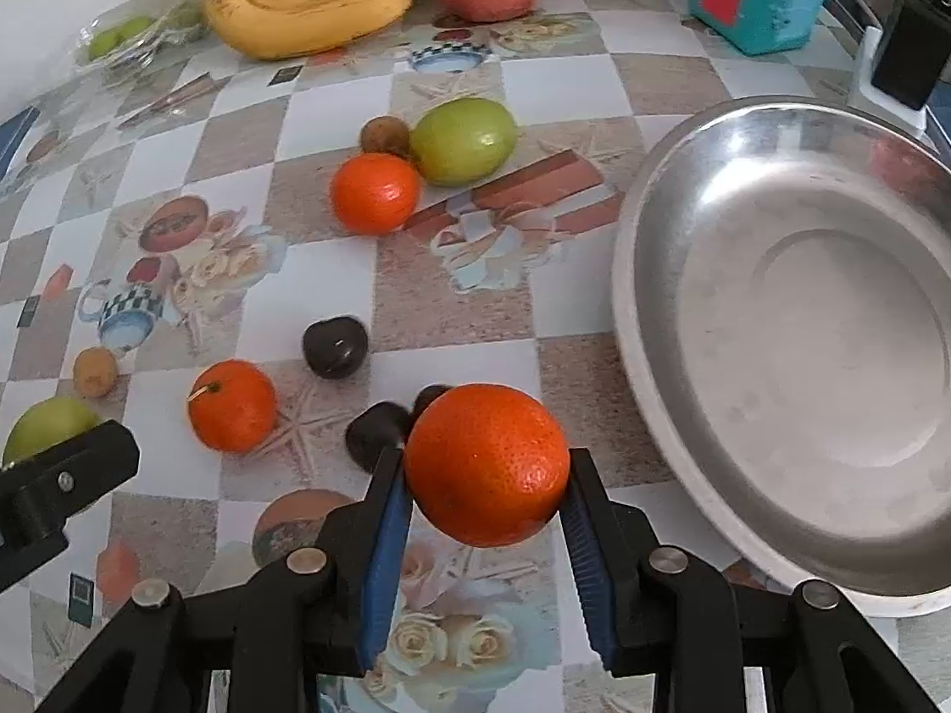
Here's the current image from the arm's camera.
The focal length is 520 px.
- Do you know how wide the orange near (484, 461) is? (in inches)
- Around 1.3 inches
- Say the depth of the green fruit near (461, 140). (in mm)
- Around 213 millimetres
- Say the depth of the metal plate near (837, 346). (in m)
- Around 0.181 metres
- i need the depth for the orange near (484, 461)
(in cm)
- Around 9.7 centimetres
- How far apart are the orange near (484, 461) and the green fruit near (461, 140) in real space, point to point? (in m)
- Around 0.158 metres
